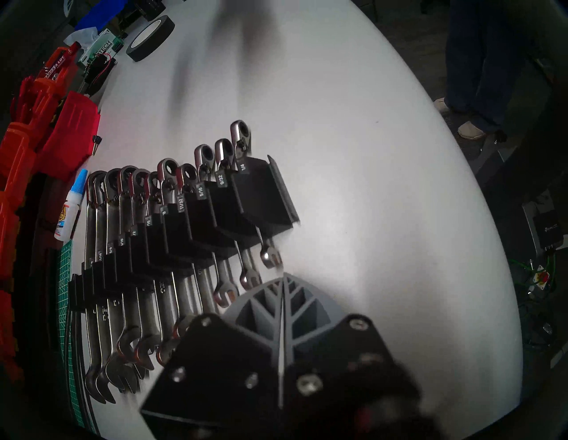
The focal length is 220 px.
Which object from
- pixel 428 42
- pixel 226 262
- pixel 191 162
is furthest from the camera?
pixel 428 42

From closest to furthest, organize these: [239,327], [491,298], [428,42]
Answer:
1. [239,327]
2. [491,298]
3. [428,42]

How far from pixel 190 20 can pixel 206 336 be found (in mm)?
507

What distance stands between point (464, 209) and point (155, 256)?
19.5 cm

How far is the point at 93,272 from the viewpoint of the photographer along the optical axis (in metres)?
0.157

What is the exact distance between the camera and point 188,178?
0.185m

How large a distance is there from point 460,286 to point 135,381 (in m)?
0.250

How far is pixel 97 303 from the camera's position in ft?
0.505

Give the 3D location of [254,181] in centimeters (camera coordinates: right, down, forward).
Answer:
(-1.9, -2.6, 14.1)

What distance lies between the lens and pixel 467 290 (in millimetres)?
102

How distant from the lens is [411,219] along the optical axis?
122mm

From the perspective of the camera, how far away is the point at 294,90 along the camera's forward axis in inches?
7.11

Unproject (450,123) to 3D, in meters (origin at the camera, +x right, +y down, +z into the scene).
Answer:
(0.862, -0.501, 0.977)

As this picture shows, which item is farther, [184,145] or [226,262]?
[184,145]

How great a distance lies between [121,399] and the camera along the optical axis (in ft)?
0.521

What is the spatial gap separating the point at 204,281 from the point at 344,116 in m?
0.161

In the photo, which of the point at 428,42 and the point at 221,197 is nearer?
the point at 221,197

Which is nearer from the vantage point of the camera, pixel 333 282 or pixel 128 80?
pixel 333 282

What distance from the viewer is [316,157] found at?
15.5 centimetres

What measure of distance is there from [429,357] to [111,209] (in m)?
0.280

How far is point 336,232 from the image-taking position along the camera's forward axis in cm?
13.5

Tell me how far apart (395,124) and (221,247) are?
0.145 meters

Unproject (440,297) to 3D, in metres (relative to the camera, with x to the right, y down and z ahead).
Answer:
(0.085, 0.042, 0.106)
